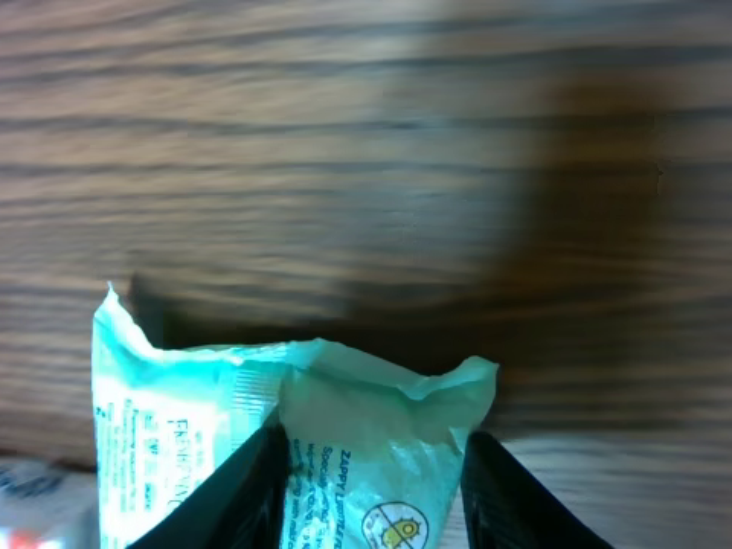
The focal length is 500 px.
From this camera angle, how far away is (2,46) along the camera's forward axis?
0.098 metres

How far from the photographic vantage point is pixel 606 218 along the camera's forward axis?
0.080m

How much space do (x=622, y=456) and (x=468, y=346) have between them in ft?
0.121

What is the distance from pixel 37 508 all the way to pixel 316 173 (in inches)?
4.37

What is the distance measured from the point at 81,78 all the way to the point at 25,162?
0.083 ft

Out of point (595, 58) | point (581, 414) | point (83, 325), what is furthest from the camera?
point (83, 325)

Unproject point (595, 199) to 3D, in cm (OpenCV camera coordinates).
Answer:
(3.7, -1.2, 7.9)

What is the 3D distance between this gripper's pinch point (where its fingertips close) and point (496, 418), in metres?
0.025

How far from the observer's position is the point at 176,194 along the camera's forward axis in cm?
10.0

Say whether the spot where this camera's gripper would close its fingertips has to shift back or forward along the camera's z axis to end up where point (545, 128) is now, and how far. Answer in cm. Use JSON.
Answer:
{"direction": "back", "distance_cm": 1.7}

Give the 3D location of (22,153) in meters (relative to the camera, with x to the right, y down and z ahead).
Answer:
(-0.073, -0.026, 0.106)

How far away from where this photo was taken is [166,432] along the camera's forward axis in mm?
96

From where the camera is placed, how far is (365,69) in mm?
82

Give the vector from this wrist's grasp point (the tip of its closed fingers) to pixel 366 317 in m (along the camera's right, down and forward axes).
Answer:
(-0.002, -0.026, 0.003)

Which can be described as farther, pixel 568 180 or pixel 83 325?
pixel 83 325

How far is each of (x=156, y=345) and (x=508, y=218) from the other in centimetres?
8.4

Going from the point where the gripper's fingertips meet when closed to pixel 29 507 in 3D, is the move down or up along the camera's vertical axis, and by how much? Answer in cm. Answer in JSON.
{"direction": "down", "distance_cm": 2.4}

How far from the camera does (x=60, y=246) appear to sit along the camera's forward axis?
113 millimetres

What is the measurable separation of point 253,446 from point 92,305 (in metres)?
0.060

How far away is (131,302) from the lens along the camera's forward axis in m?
0.113

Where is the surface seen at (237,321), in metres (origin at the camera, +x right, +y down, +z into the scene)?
(-0.028, 0.010, 0.107)

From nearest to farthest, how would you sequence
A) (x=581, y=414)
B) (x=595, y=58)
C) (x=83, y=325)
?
(x=595, y=58) < (x=581, y=414) < (x=83, y=325)

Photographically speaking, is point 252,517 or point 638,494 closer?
point 252,517

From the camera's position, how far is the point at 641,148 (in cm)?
7.5

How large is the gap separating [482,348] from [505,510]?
3.4 cm

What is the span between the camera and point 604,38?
0.234ft

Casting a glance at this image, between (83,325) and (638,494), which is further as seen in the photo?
(83,325)
